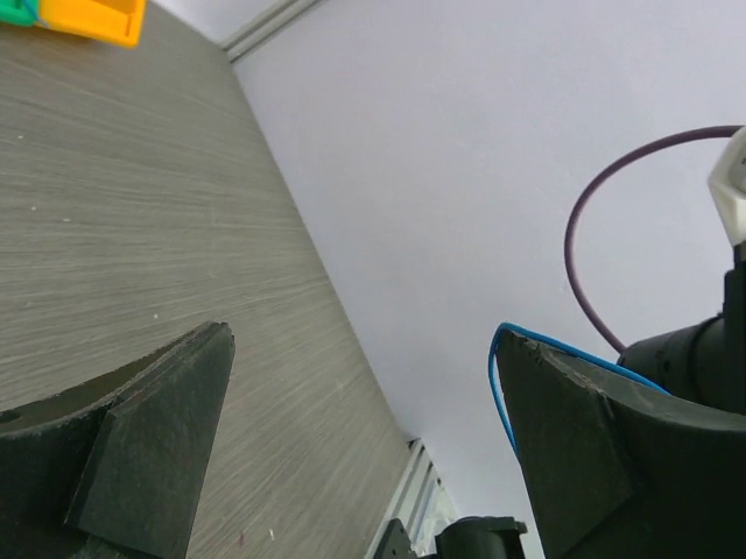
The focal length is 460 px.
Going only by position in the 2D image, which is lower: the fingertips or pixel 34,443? pixel 34,443
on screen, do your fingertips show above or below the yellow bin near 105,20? below
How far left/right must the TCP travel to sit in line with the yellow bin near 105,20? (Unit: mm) 224 left
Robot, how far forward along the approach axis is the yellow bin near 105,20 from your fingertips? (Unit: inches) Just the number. 13.4
